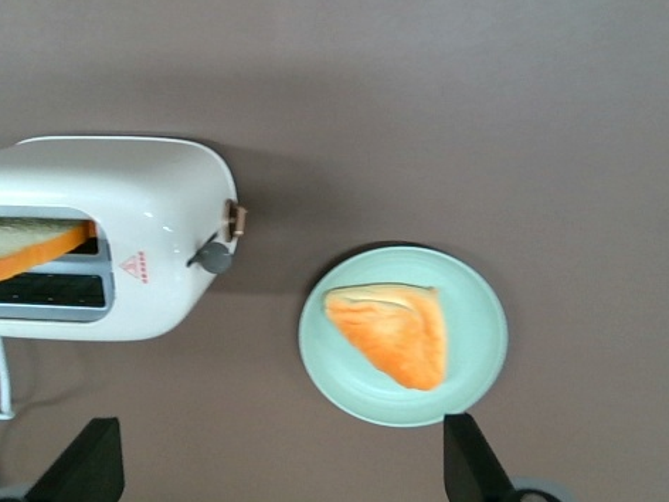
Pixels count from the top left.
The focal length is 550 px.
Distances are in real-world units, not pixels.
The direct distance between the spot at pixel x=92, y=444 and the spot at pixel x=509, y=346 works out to fifty centimetres.
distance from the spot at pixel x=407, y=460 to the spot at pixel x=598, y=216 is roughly thirty-three centimetres
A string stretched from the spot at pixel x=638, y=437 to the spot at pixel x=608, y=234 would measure twenty-three centimetres.
